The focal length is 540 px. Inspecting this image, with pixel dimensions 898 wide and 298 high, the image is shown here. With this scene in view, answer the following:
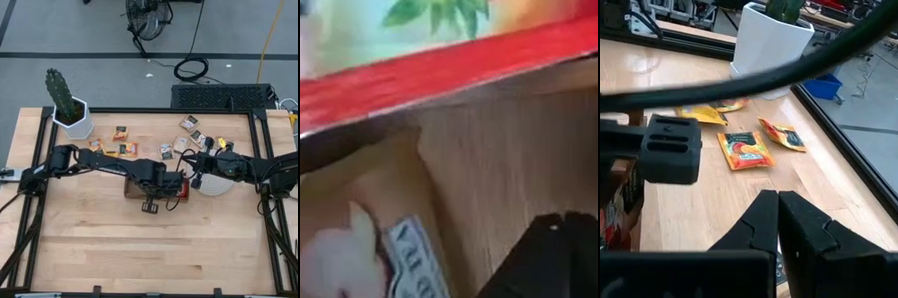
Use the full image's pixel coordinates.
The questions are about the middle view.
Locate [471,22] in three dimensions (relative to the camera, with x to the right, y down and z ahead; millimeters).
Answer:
(3, -18, 78)

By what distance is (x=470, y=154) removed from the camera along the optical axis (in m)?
0.135

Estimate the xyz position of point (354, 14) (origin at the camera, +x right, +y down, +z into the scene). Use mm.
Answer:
(-12, -17, 69)

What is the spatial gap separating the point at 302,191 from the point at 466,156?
4.1cm

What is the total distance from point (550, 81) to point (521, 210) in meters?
0.043

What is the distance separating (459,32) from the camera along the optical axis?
7.7 centimetres

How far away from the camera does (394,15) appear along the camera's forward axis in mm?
72

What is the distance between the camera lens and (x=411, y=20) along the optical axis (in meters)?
0.073

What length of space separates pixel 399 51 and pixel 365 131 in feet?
0.217

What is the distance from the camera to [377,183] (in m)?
0.127

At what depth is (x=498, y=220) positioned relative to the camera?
13.5 centimetres

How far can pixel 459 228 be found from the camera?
140 millimetres

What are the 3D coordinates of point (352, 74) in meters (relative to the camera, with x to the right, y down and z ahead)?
(-0.012, -0.009, 0.068)

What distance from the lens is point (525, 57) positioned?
0.083m

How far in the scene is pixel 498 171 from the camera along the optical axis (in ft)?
0.435

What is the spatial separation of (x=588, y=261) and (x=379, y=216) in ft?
0.190
